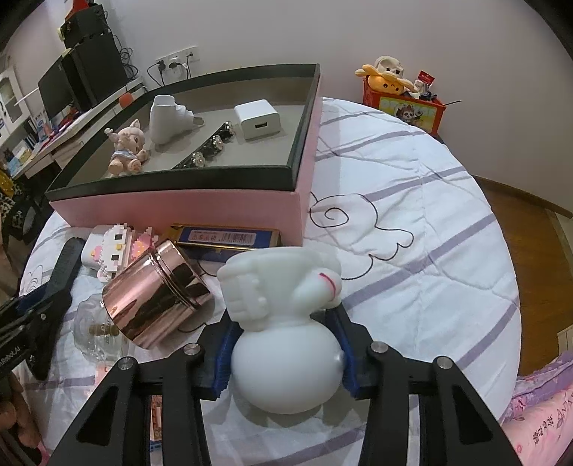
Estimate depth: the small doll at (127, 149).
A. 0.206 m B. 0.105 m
A.
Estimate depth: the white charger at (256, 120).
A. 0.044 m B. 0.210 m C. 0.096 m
B.
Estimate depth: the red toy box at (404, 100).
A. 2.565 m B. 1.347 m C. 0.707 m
C.
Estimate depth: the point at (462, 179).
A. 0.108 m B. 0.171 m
B.
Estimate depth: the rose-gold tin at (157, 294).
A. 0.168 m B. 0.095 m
B.
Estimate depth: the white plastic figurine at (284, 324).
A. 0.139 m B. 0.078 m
B.
